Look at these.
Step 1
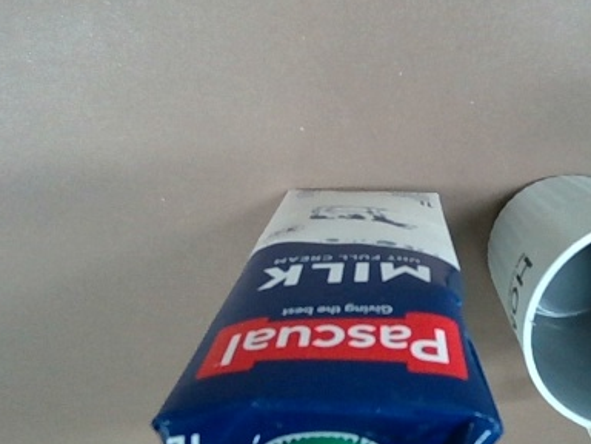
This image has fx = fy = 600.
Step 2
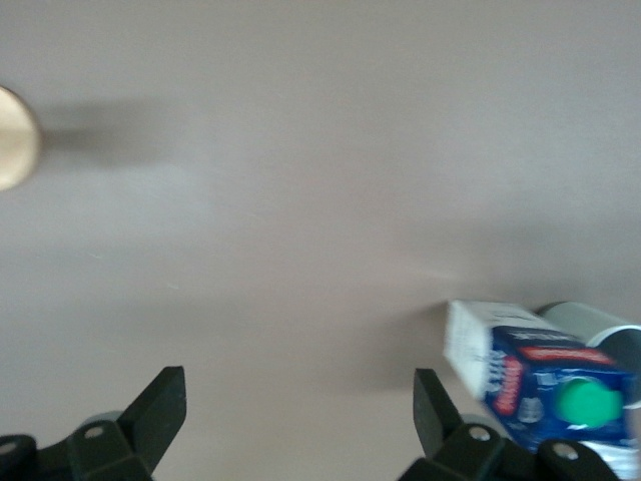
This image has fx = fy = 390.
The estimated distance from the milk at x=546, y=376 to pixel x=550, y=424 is 0.03m.
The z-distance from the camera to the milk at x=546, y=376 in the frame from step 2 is 0.27m.
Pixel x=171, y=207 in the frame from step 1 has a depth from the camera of 0.31m.
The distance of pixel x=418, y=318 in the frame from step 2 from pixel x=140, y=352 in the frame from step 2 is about 0.35m.
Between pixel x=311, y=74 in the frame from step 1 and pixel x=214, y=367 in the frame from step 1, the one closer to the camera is pixel x=214, y=367 in the frame from step 1.
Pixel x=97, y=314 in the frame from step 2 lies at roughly 0.48m from the camera.
